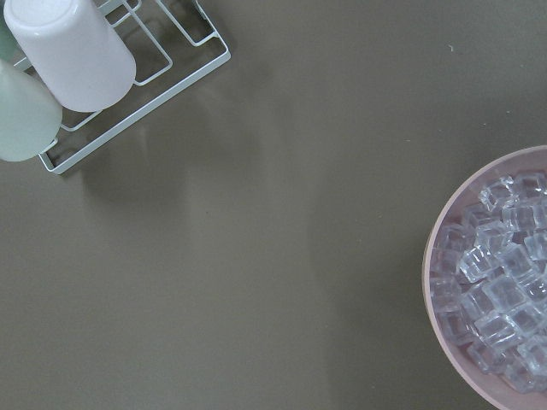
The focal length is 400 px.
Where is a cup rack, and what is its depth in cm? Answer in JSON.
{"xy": [175, 43], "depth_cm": 43.0}
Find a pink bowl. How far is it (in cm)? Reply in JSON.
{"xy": [489, 386], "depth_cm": 30.0}
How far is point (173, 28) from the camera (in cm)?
43.2
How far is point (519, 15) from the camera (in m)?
0.396
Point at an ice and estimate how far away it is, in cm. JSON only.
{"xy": [498, 194], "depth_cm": 32.8}
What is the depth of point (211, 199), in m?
0.406
